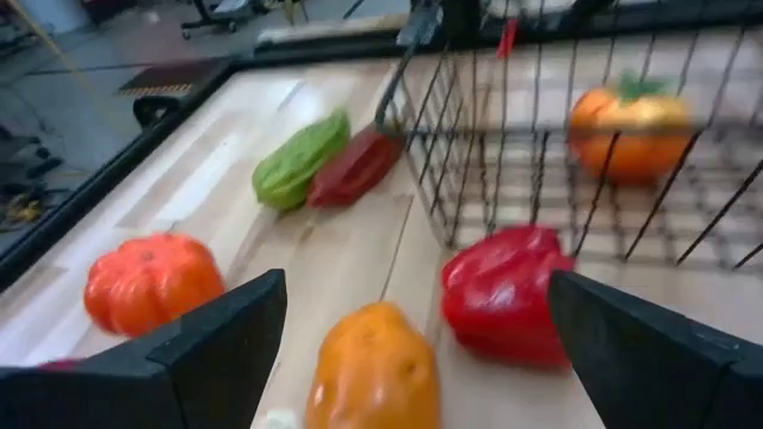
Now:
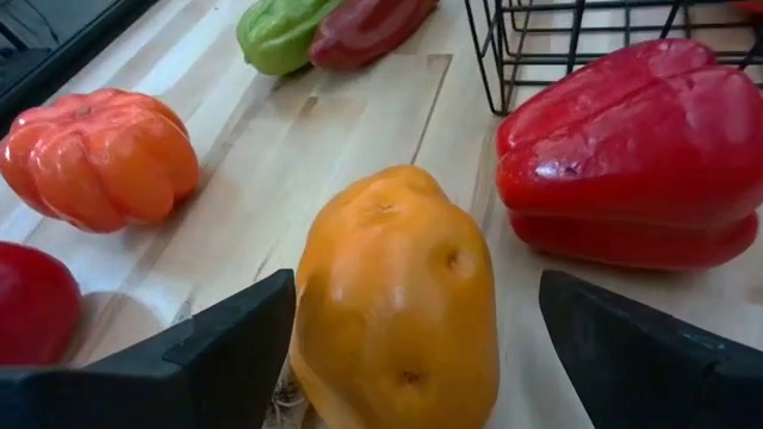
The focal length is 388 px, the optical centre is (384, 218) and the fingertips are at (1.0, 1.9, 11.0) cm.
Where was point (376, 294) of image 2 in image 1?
[367, 395]
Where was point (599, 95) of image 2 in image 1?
[498, 259]
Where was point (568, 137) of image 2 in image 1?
[481, 284]
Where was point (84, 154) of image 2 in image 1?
[149, 289]
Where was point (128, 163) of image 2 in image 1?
[177, 294]
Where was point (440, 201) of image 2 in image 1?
[404, 330]
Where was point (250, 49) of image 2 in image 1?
[263, 193]
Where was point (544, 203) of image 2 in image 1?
[469, 325]
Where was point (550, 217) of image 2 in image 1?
[475, 332]
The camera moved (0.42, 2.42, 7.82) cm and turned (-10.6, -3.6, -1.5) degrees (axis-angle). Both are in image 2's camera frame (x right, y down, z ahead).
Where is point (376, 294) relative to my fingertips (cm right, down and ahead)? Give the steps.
Same point in image 1: (367, 395)
Lens distortion: small, but the parallax is too slight for a reliable depth
Depth ≈ 9.6 cm
Right of the camera = (x - centre x) · depth / focal length = (376 - 384) · 9.6 / 388 = -0.2 cm
Down from the camera = (y - centre y) · depth / focal length = (294 - 218) · 9.6 / 388 = 1.9 cm
From the fingertips = (right, down, depth) - fingertips = (-0.2, 1.9, 9.6) - (1.0, 1.9, 11.0) = (-1.2, 0.0, -1.4) cm
If I closed now, would that point be between the fingertips? yes
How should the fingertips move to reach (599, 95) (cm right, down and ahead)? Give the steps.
Same point in image 1: (498, 259)
Lens distortion: small
Corrected for the turn = (498, 259) rotated by (10.6, 3.6, 1.5) degrees = (524, 190)
Shift in y = 190 - 95 = 95 px
Pixels from centre = 190 - 218 = -28 px
Depth = (focal length · move down - pixels from centre · move ahead) / shift = (388 · 2.42 - (-28) · 7.82) / 95 = (938.96 - (-218.96)) / 95 = 1157.92 / 95 = 12.2 cm
Right of the camera = (x - centre x) · depth / focal length = (599 - 384) · 12.2 / 388 = 6.8 cm
Down from the camera = (y - centre y) · depth / focal length = (95 - 218) · 12.2 / 388 = -3.9 cm
From the fingertips = (right, down, depth) - fingertips = (6.8, -3.9, 12.2) - (1.0, 1.9, 11.0) = (5.8, -5.8, 1.2) cm
If I closed now, would that point be between the fingertips? no
